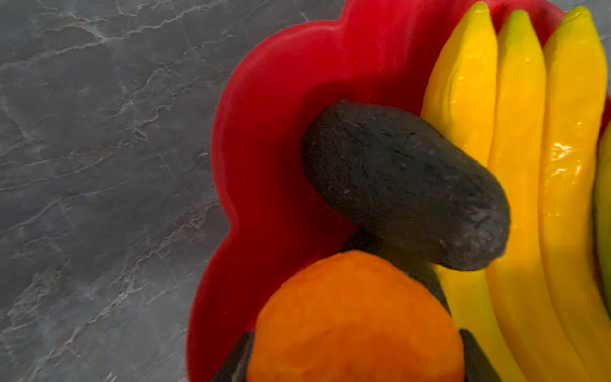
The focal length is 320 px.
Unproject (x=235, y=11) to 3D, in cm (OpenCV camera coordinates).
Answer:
(-3.7, -9.2, 17.7)

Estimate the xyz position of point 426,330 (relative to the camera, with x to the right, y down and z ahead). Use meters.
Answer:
(0.029, 0.031, 0.076)

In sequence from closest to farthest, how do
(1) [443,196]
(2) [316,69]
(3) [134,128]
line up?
(1) [443,196] → (2) [316,69] → (3) [134,128]

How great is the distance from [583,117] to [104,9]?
0.817 ft

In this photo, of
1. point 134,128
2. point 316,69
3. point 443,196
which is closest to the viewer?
point 443,196

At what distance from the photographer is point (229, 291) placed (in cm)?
12.5

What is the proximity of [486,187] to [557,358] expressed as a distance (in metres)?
0.100

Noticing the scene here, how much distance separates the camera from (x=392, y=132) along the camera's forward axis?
128mm

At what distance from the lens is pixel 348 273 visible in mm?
86

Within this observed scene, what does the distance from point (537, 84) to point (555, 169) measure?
4.5 cm

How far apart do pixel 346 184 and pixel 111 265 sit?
0.109 meters

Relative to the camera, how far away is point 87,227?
157 mm

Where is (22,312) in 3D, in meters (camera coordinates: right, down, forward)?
(-0.112, 0.045, 0.151)

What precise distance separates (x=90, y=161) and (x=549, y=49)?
0.233m

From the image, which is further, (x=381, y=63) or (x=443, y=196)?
(x=381, y=63)

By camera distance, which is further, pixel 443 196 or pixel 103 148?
pixel 103 148

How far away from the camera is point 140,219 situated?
16.1cm

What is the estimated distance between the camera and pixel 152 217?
0.532 feet

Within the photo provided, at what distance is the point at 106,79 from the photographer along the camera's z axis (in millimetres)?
163

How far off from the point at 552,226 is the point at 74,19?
0.864ft

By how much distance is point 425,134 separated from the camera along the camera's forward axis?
12.6cm

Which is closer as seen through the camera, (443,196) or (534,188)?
(443,196)

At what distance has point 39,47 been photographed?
15.9 cm
